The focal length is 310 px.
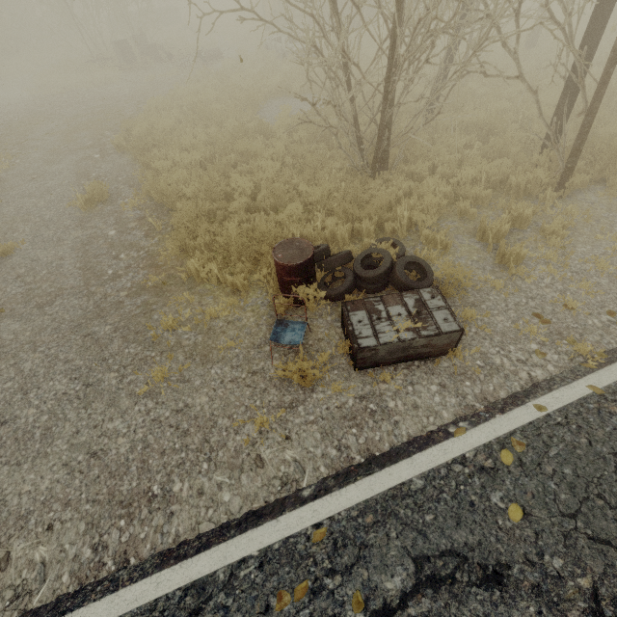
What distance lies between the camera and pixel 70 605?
8.50 feet

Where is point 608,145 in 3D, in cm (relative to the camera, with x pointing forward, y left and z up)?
(639, -622, 338)

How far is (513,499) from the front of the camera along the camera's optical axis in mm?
2771

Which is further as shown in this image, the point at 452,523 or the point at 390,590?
the point at 452,523

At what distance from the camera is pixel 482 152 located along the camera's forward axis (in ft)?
24.6

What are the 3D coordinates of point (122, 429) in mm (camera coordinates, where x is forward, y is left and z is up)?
(3693, 2222, -1448)

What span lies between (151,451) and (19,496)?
4.52ft

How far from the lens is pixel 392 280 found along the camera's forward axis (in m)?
4.63

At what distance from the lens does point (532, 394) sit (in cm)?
345

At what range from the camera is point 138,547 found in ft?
9.48

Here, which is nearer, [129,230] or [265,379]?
[265,379]

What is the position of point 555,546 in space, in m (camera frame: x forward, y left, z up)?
(2.53, -2.02, -1.95)

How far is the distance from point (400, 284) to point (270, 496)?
309 centimetres

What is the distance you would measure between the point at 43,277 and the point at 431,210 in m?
7.62

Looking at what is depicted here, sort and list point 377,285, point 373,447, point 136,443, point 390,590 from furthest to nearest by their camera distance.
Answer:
1. point 377,285
2. point 136,443
3. point 373,447
4. point 390,590

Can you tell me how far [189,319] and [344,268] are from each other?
2528mm

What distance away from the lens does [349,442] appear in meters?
3.35

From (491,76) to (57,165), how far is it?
11809mm

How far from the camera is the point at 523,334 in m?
4.11

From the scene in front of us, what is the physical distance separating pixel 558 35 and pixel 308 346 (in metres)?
17.8

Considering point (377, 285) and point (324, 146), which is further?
point (324, 146)

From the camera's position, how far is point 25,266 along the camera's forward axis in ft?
20.7

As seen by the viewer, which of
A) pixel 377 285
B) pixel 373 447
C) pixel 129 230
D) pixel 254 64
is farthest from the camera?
pixel 254 64
